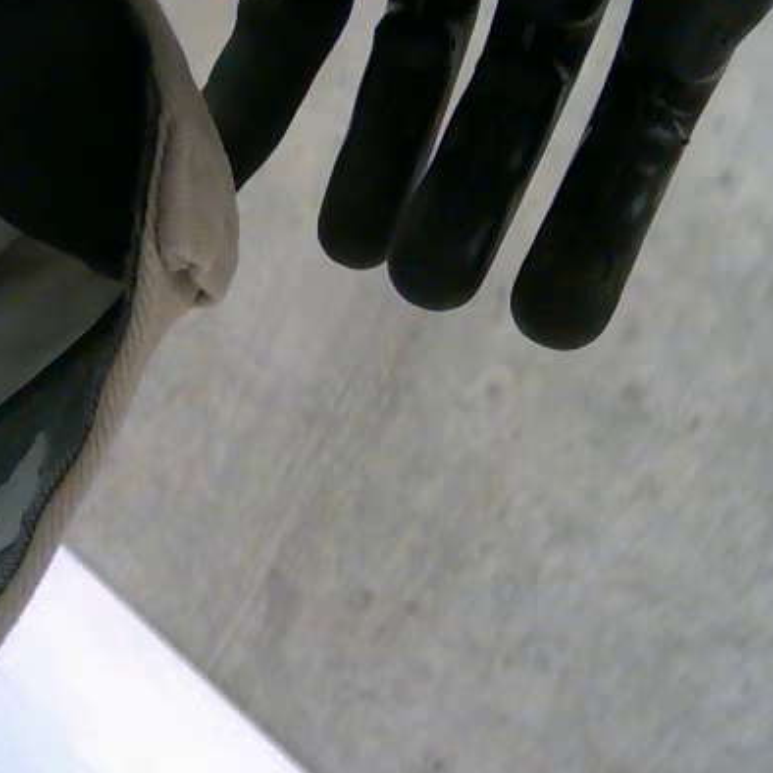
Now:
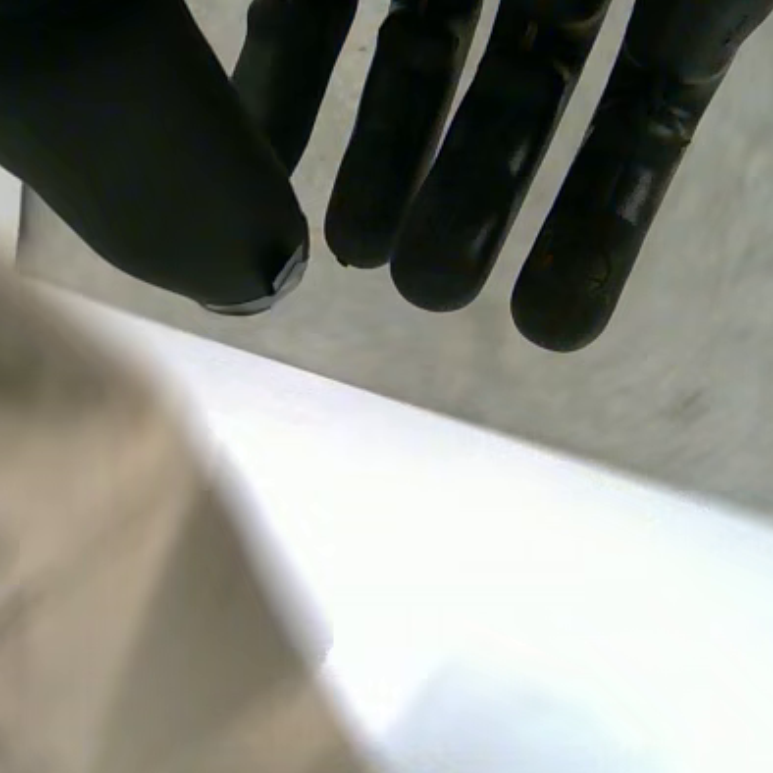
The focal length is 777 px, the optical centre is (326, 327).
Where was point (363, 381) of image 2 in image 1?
[146, 617]
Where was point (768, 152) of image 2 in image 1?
[559, 558]
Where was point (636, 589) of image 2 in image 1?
out of view
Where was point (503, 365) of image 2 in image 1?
[272, 659]
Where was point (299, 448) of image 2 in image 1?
[8, 702]
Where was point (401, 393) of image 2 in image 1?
[174, 644]
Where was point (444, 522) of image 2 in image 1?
out of view
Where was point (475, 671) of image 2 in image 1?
out of view
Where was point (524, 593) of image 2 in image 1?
out of view
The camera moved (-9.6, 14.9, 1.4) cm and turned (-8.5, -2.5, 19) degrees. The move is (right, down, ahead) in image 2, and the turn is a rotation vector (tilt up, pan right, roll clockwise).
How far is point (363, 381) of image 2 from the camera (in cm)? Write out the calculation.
Match in image 1: (146, 617)
Lens distortion: small
With the camera's turn undone = (146, 617) rotated by (8.5, 2.5, -19) degrees = (268, 527)
Parallax in y = 527 − 381 = 146 px
Pixels from centre = 527 − 327 = 200 px
Depth = (focal length × move down − pixels from centre × move ahead) / parallax = (777 × 14.9 − 200 × 1.4) / 146 = (11577.3 − 280) / 146 = 11297.3 / 146 = 77.4 cm
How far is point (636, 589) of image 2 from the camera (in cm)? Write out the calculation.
Match in image 1: out of view, so can't triangulate
Depth by eye ≈ 44.2 cm
